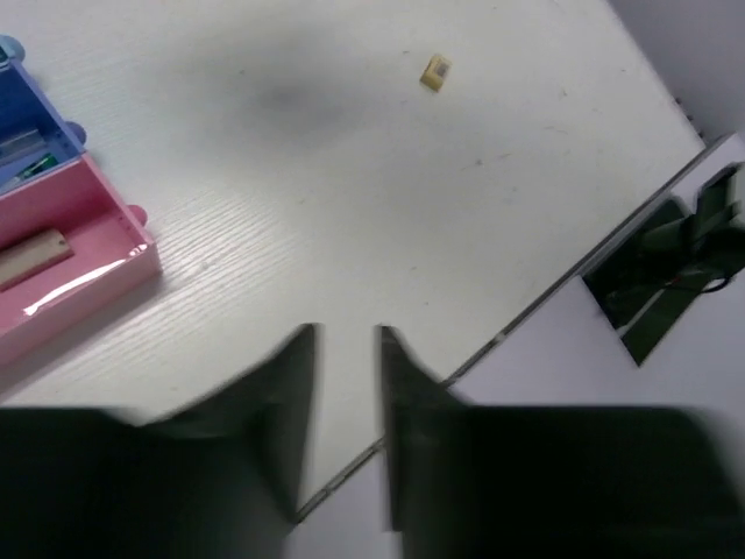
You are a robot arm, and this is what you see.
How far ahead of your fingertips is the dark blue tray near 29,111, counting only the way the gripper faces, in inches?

8.7 inches

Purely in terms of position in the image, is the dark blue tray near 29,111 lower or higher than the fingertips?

higher

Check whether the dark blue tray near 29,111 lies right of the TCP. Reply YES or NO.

NO

